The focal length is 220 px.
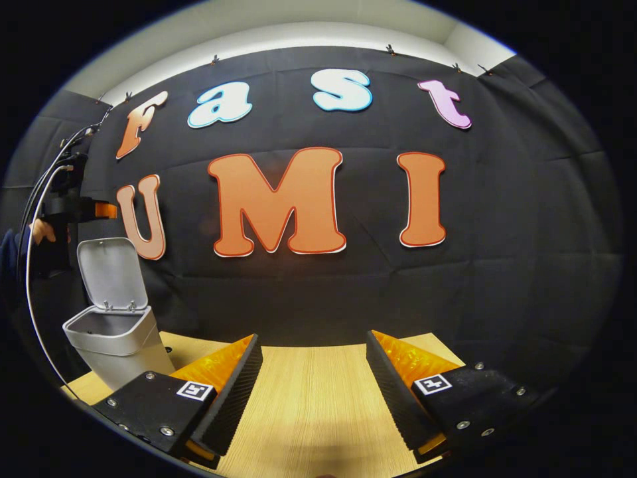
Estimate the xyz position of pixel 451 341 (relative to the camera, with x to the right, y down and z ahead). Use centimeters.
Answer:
(50.0, 42.0, 58.5)

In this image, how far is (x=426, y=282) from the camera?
1.781 ft

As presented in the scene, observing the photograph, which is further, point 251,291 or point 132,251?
point 251,291

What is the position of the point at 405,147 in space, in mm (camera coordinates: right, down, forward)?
(239, -282, 498)

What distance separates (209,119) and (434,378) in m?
0.75

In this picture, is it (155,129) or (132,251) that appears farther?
(155,129)

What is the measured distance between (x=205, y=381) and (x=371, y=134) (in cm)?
61.1

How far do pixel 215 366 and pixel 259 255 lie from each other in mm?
437

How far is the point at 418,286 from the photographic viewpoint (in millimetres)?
544

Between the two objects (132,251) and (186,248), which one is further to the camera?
(186,248)

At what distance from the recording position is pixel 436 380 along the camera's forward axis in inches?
2.46

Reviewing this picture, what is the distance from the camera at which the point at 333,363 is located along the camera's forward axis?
49.6 cm

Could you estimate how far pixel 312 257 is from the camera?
51.7 centimetres

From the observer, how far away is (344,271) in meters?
0.53

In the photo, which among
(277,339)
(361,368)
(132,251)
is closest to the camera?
(132,251)

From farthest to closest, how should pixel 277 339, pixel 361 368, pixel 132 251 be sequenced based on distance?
pixel 277 339
pixel 361 368
pixel 132 251

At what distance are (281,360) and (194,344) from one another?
317mm

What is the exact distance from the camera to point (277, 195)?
0.49 metres

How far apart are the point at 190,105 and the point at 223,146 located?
11.37 inches

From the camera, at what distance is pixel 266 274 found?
1.724 ft

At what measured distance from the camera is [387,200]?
0.51m

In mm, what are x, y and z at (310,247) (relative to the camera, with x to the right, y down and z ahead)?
(-20, 23, 509)

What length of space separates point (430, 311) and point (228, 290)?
0.61m
